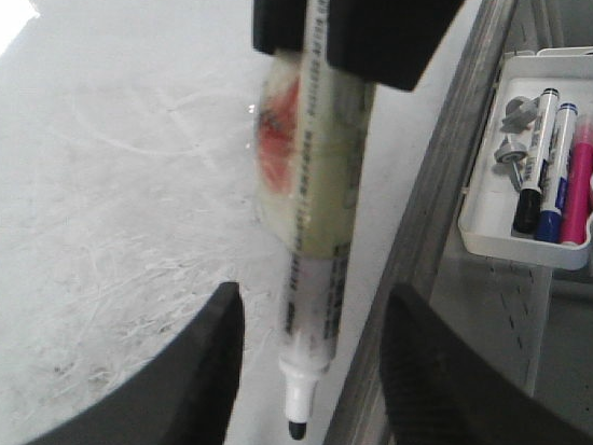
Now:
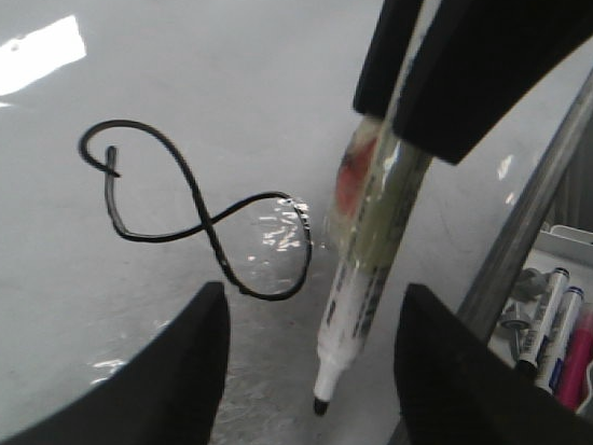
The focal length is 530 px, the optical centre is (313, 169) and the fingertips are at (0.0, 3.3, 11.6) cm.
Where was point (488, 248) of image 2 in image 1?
[452, 74]
